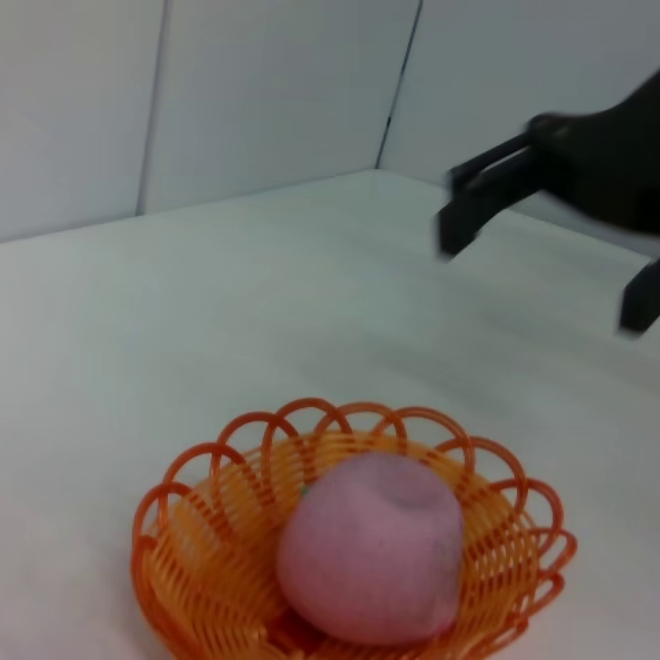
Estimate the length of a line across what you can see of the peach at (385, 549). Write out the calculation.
Actual size ≈ 5.9 cm
Edge pixels: (279, 542), (463, 555)
Apparent size = √((463 − 279)² + (555 − 542)²) = 184 px
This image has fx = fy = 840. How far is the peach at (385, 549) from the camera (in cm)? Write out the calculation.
Depth = focal length × actual size ÷ apparent size = 840 × 5.9 ÷ 184 = 26.9 cm
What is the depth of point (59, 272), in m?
0.504
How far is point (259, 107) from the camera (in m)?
0.682
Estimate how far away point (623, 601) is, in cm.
32.8
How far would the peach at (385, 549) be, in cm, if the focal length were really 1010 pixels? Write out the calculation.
Depth = focal length × actual size ÷ apparent size = 1010 × 5.9 ÷ 184 = 32.4 cm
